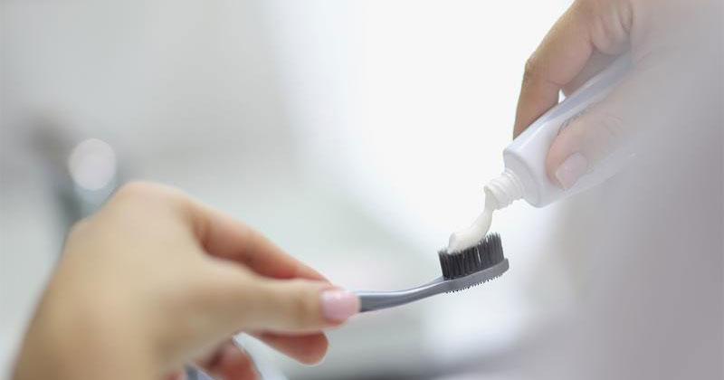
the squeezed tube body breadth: 4 cm
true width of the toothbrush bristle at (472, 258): 1 cm
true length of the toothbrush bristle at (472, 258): 3 cm
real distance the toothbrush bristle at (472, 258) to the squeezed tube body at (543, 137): 6 cm
